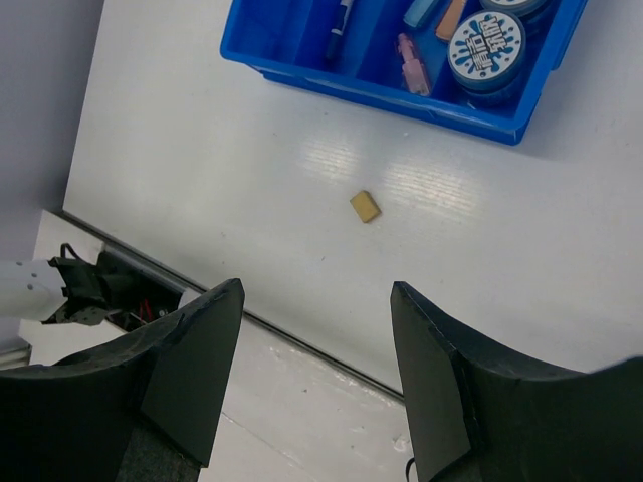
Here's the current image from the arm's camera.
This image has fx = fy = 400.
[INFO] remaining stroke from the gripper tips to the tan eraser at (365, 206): 24.0 cm
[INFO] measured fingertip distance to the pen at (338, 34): 40.8 cm
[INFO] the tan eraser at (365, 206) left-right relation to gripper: Right
